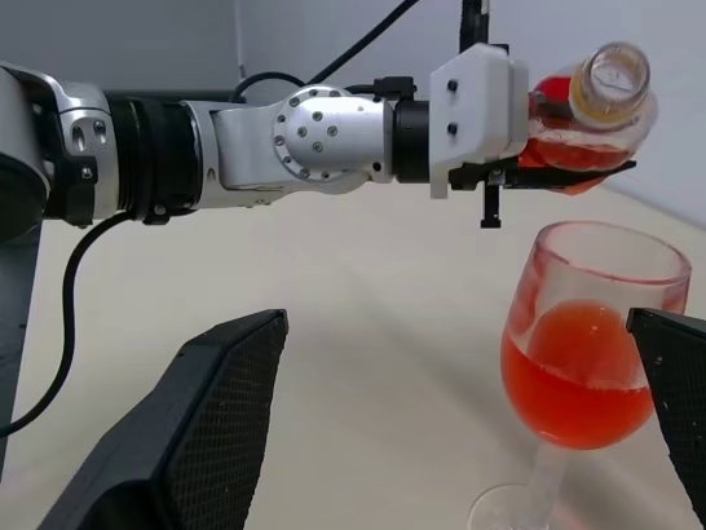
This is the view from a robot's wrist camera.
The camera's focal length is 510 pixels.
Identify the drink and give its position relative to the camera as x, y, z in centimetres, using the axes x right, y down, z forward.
(6.5, 4.6, 19.7)
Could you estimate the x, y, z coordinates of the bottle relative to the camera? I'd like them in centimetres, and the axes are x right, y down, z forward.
(8.3, -7.1, 22.4)
